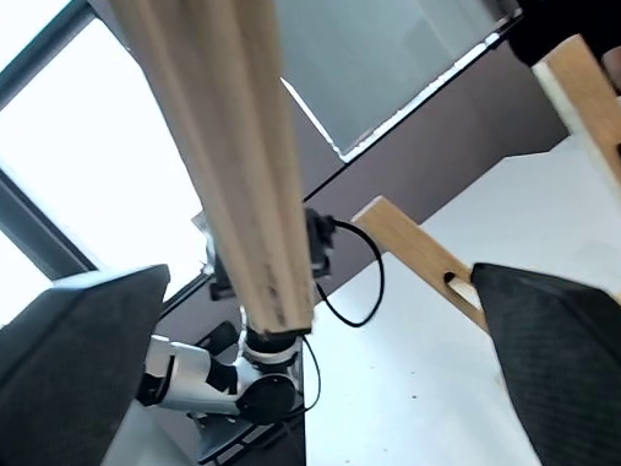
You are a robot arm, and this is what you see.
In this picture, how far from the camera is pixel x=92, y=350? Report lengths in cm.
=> 6.5 centimetres
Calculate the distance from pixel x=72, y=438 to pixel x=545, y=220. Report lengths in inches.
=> 26.5 inches
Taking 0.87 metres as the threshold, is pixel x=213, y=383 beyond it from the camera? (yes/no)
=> no
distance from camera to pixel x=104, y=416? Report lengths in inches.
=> 2.7 inches
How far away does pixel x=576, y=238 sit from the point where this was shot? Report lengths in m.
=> 0.498 metres
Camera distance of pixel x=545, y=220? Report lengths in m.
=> 0.592 metres
